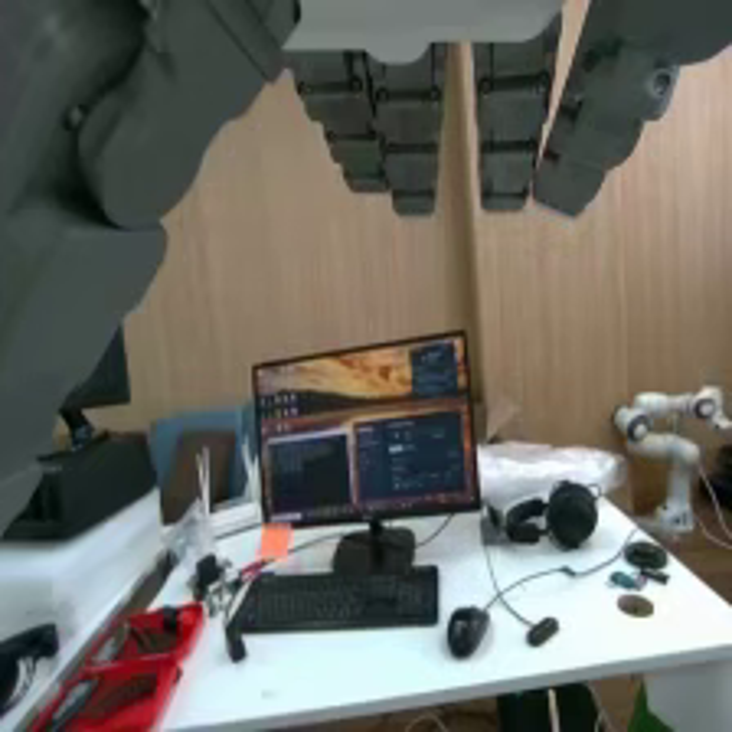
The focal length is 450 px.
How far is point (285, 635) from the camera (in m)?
0.879
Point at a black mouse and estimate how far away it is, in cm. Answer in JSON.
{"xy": [465, 629], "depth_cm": 77.3}
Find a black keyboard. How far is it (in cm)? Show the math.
Position in the image: (272, 602)
Opposite edges: (239, 604), (435, 595)
Apparent size = sqrt((435 - 239)^2 + (604 - 595)^2) = 196 px
Physical size: about 42.2 cm
Distance from the camera = focal length * physical size / apparent size = 450 * 42.2 / 196 = 96.9 cm
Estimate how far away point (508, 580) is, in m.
0.928
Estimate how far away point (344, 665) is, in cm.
78.4
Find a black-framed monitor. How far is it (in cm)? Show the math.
Position in the image: (380, 432)
Opposite edges: (262, 463), (471, 446)
Apparent size = sqrt((471 - 262)^2 + (463 - 446)^2) = 210 px
Physical size: about 50.2 cm
Distance from the camera = focal length * physical size / apparent size = 450 * 50.2 / 210 = 107.6 cm
